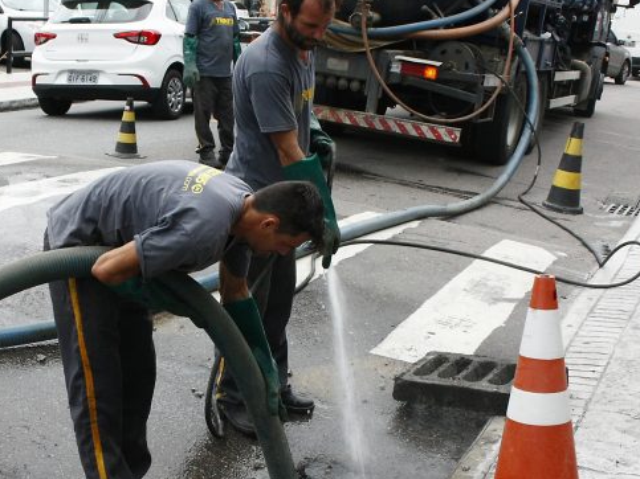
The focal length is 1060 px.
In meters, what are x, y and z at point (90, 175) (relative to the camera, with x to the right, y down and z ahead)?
(-2.03, -0.57, 9.34)

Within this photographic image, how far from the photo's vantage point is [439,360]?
5462mm

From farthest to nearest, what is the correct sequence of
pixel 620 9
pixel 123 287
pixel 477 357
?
pixel 620 9, pixel 477 357, pixel 123 287

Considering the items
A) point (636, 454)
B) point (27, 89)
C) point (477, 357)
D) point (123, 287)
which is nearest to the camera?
point (123, 287)

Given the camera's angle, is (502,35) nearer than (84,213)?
No

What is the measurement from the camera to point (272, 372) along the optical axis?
3.52m

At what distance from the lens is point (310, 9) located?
433 centimetres

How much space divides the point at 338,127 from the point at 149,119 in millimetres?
2505

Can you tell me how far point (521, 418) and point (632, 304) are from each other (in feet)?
10.2

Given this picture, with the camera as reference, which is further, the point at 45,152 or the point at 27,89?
the point at 27,89

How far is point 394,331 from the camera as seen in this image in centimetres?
611

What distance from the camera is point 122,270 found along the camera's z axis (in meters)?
3.13

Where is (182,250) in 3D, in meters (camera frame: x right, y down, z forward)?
(-0.40, 0.03, 3.05)

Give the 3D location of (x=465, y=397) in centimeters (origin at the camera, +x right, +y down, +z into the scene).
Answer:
(66, 72, 491)

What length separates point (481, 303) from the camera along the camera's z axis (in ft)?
22.3

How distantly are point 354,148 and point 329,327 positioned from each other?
21.5 ft

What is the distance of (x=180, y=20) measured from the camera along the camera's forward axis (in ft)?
45.6

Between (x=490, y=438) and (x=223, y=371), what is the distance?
1185 mm

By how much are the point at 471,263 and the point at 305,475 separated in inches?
144

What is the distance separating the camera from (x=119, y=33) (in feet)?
43.1

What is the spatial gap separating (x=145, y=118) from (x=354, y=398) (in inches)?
370

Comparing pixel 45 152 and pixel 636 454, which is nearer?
pixel 636 454

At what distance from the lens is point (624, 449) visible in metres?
4.44
